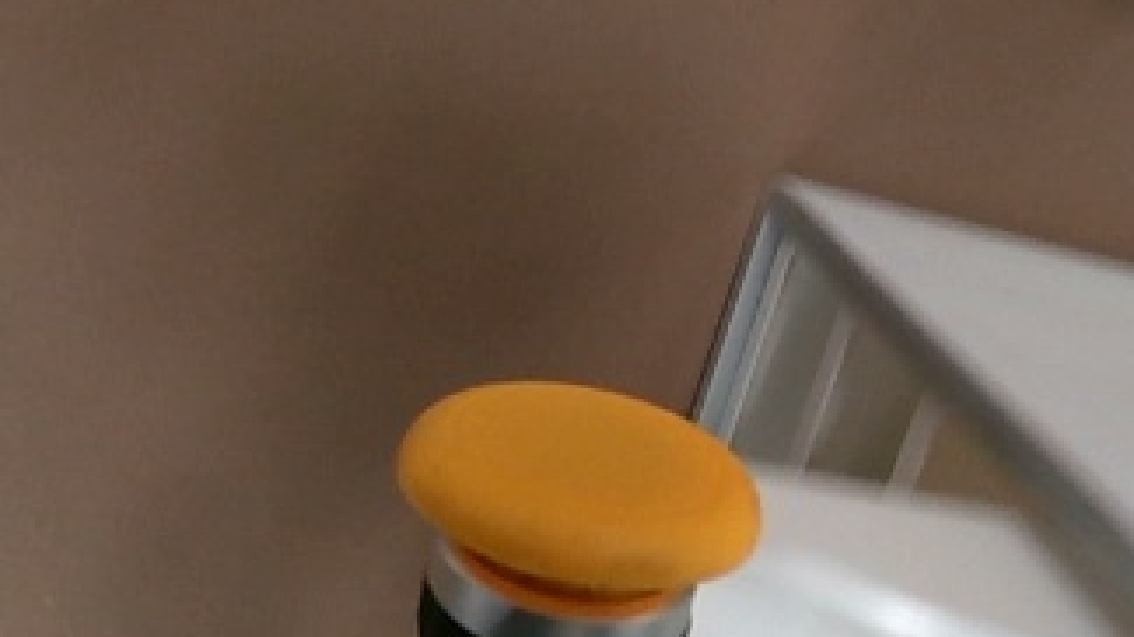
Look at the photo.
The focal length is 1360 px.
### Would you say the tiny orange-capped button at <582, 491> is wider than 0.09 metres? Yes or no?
no

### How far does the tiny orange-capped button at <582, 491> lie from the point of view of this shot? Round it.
The depth is 14 centimetres.

